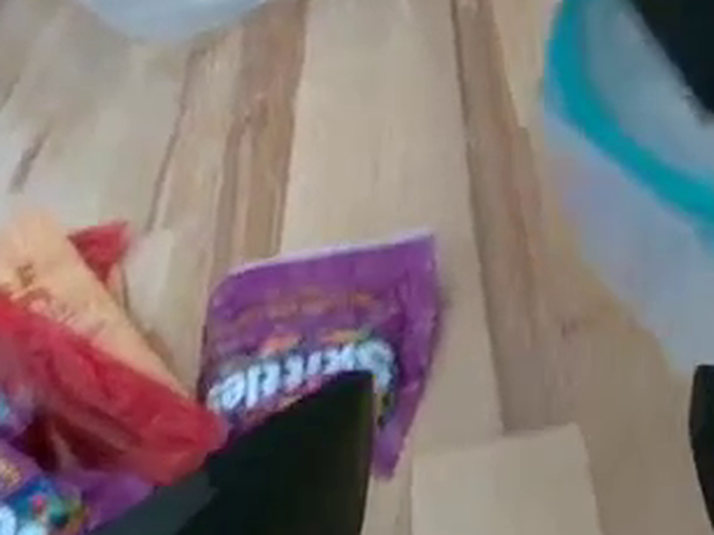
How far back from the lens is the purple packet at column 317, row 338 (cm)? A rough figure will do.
21cm

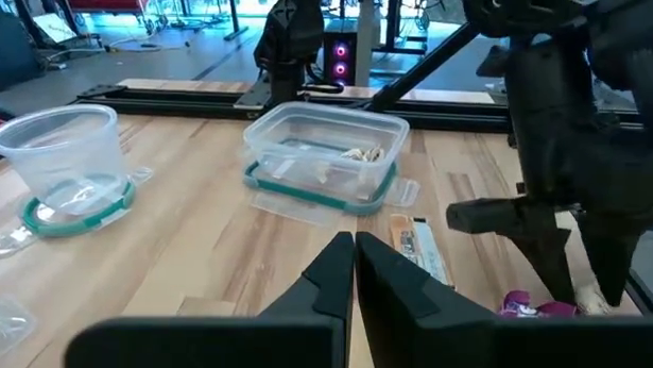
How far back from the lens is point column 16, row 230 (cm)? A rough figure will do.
37cm

